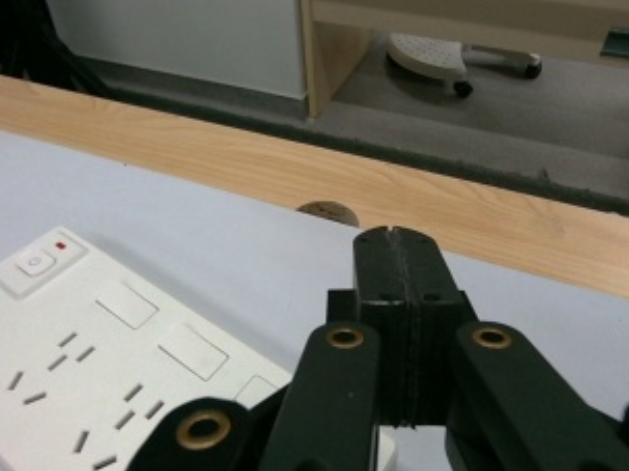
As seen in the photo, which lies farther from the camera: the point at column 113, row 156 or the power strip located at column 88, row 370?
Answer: The point at column 113, row 156.
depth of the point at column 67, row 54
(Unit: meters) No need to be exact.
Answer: 1.36m.
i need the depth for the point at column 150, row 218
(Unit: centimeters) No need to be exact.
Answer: 29cm.
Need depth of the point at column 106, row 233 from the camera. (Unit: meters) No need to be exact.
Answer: 0.29m.
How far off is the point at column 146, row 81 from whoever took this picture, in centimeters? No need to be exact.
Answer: 166cm.
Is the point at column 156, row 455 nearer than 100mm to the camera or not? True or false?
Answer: True.
